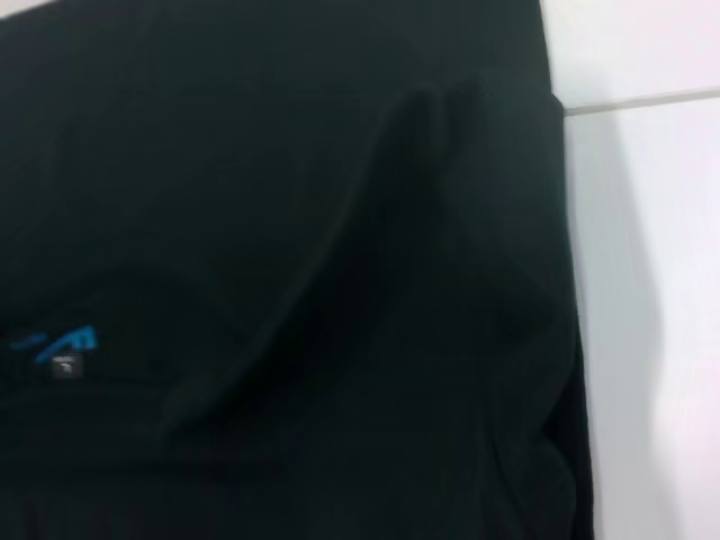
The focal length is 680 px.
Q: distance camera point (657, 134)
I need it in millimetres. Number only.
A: 284
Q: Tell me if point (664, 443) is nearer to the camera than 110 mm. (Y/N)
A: N
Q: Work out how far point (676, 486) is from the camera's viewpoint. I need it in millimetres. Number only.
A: 217
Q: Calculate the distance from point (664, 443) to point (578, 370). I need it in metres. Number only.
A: 0.036
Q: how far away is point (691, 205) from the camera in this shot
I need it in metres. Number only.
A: 0.263
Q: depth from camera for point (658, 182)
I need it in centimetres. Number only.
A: 27.3
